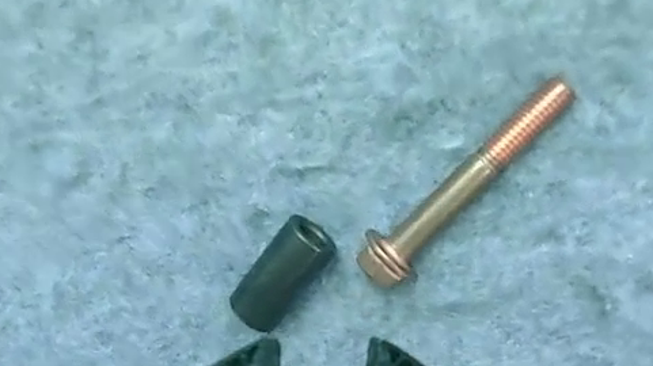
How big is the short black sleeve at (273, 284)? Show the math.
Actual size ≈ 3.8 cm
Edges: (243, 322), (320, 227)
Size in the image = √((320 - 243)² + (322 - 227)²) = 122 px
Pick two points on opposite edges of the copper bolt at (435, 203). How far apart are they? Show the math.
Actual size ≈ 7.3 cm
Edges: (367, 275), (554, 78)
Size in the image = √((554 - 367)² + (275 - 78)²) = 272 px
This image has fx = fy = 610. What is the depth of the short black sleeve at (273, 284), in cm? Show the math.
Distance = focal length × actual size / size in the image = 610 × 3.8 / 122 = 19.0 cm
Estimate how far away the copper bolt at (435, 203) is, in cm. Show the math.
Distance = focal length × actual size / size in the image = 610 × 7.3 / 272 = 16.4 cm
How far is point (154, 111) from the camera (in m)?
0.193
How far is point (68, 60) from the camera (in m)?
0.195
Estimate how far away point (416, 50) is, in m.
0.171
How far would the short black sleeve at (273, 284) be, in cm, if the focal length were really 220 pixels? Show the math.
Distance = focal length × actual size / size in the image = 220 × 3.8 / 122 = 6.9 cm
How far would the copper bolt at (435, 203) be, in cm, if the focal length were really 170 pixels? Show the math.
Distance = focal length × actual size / size in the image = 170 × 7.3 / 272 = 4.6 cm
